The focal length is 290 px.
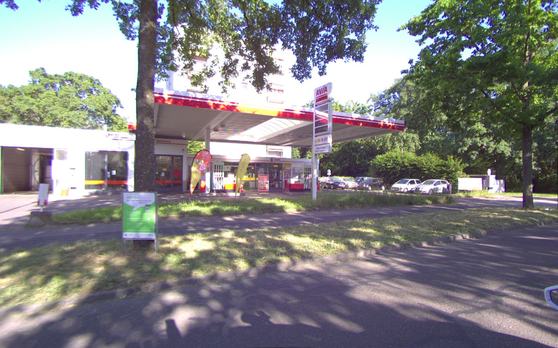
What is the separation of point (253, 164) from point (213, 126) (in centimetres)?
832

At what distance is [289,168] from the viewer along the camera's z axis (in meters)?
30.4

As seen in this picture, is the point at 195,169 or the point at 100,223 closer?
the point at 100,223

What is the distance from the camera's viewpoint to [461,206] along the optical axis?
15381mm

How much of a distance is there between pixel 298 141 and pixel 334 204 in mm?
15752

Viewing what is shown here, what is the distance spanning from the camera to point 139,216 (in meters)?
5.45

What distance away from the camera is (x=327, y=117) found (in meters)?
14.6

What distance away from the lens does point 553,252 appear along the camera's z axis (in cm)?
621

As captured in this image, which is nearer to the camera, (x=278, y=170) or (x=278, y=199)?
(x=278, y=199)

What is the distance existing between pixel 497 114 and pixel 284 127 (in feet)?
44.0

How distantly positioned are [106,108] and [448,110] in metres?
39.3

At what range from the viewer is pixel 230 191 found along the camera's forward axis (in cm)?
2076

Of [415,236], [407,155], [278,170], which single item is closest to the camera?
[415,236]

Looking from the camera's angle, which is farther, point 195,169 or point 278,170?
point 278,170

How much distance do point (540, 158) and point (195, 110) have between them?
41.1 m

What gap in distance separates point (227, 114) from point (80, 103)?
29093mm

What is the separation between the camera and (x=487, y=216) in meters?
11.4

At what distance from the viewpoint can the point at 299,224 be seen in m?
9.20

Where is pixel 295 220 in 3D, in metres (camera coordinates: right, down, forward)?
(0.53, 1.54, 10.37)

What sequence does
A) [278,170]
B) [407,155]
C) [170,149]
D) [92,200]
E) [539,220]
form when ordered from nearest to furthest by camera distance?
1. [539,220]
2. [92,200]
3. [170,149]
4. [278,170]
5. [407,155]

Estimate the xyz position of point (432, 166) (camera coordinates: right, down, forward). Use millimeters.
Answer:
(15677, -998, 29635)

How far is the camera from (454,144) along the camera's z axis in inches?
1502

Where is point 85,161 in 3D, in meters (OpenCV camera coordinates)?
(-15.04, -1.10, 21.98)
